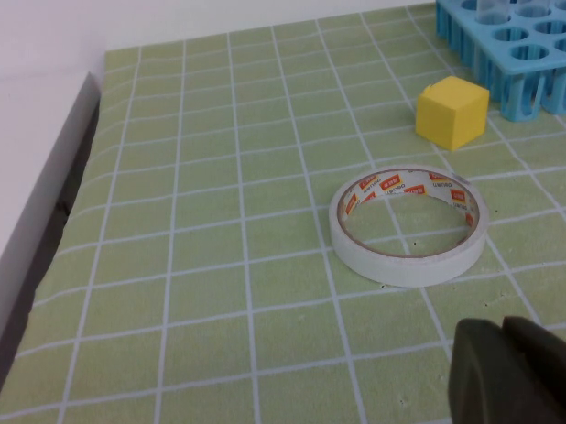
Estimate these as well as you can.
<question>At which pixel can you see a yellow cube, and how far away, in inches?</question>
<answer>(453,112), 15.9 inches</answer>
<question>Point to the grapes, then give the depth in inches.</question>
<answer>I don't see any grapes in this image.</answer>
